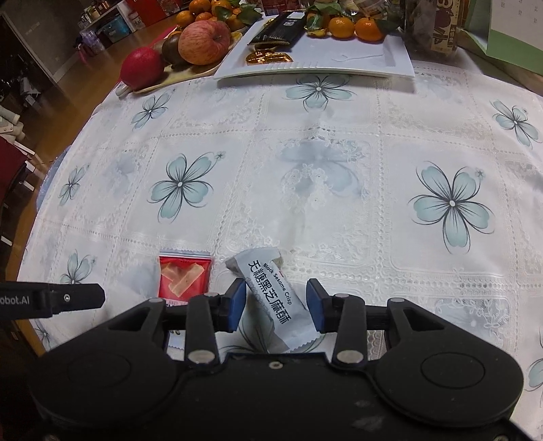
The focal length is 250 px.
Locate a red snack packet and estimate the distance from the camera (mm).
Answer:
(183,278), 185 mm

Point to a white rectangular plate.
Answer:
[356, 61]

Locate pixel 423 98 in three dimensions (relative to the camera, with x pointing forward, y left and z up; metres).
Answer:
(0.223, -0.162, 0.137)

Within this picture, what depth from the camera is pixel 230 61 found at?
299mm

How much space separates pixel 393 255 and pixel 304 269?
0.066 metres

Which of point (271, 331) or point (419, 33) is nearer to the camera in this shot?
point (271, 331)

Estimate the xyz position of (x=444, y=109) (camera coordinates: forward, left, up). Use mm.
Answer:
(211, -181, 122)

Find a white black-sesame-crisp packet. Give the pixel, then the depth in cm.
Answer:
[272,299], 13.9 cm

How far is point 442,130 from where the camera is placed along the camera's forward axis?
201 millimetres

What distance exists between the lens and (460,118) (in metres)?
0.201

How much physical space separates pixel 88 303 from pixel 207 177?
0.157 m

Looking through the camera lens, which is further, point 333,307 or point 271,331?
point 271,331

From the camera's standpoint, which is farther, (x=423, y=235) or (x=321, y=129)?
(x=321, y=129)

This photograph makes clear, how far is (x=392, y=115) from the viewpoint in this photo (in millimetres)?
220

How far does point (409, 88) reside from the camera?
23.3 centimetres

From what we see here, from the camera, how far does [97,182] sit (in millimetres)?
289

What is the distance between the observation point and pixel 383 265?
16.7 cm

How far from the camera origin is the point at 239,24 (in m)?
0.357

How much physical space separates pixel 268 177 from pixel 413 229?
12.7 centimetres

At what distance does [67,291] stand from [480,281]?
288 millimetres
